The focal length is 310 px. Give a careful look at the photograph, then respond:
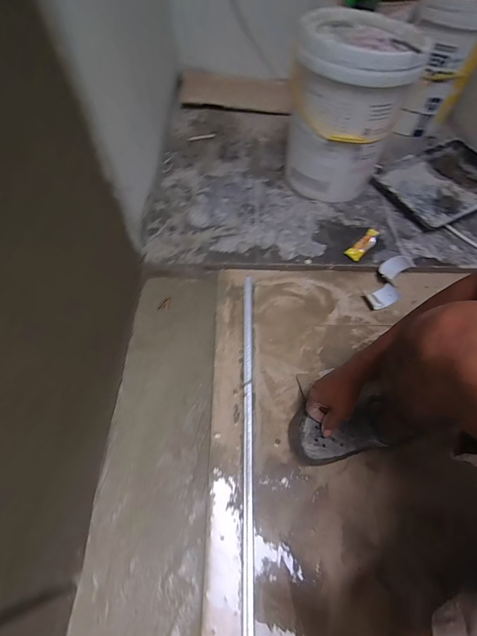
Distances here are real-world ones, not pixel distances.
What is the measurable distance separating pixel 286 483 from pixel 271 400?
0.150 meters

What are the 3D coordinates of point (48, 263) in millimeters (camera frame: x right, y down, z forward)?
(-417, -122, 707)

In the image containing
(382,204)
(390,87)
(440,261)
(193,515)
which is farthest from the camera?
(382,204)

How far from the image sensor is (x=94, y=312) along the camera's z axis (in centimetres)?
75.3

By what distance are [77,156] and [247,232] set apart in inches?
16.54

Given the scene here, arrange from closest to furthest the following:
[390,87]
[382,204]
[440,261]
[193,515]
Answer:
[193,515], [390,87], [440,261], [382,204]

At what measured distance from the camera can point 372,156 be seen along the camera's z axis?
80.6 cm

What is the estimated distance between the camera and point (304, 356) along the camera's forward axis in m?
0.701

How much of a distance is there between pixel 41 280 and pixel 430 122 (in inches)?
54.05

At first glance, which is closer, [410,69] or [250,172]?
[410,69]

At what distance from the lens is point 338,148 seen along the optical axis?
76.9 cm

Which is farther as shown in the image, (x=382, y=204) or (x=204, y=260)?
(x=382, y=204)

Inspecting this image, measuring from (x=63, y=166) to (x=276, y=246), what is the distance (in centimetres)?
50.7

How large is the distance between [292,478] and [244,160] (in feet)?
3.036

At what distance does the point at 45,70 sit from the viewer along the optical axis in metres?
0.535

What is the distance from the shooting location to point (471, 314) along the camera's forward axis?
0.249 m

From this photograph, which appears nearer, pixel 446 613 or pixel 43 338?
pixel 446 613

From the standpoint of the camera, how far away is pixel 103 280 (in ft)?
2.478

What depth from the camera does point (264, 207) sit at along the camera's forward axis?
912 mm

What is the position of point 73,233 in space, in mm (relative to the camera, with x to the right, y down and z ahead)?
(-367, -189, 709)

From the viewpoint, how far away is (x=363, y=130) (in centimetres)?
73.4

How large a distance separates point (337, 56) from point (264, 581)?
0.962 metres

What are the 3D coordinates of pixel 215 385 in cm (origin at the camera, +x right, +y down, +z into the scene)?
(-4.7, 14.3, 67.3)
